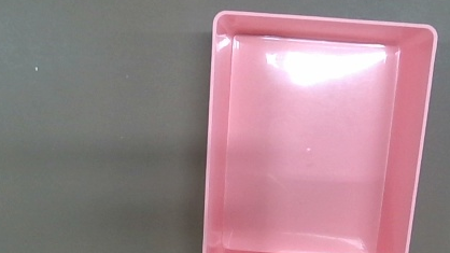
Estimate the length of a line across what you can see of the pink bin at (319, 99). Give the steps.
Actual span ≈ 24.5 cm
Edge pixels: (208, 149), (419, 164)
Apparent span = sqrt((419 - 208)^2 + (164 - 149)^2) = 212 px
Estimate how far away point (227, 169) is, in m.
0.576
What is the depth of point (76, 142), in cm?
57.6
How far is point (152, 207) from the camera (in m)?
0.588
